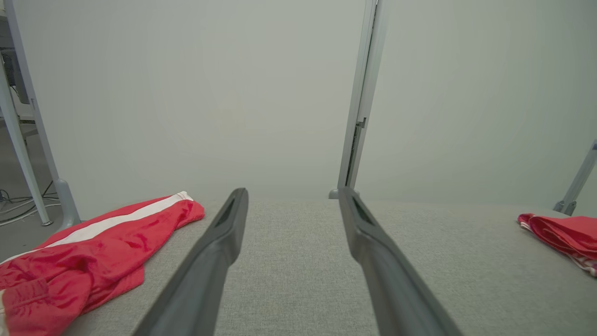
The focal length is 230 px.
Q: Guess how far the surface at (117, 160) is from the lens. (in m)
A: The depth is 0.761 metres.
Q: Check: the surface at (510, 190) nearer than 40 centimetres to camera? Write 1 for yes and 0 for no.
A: 0
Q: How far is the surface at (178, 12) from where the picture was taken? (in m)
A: 0.614 metres or so.
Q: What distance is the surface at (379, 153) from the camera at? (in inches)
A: It's 32.3 inches away.
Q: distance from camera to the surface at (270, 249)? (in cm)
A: It's 32.3 centimetres away.
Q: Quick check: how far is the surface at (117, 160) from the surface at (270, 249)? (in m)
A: The distance is about 0.742 metres.
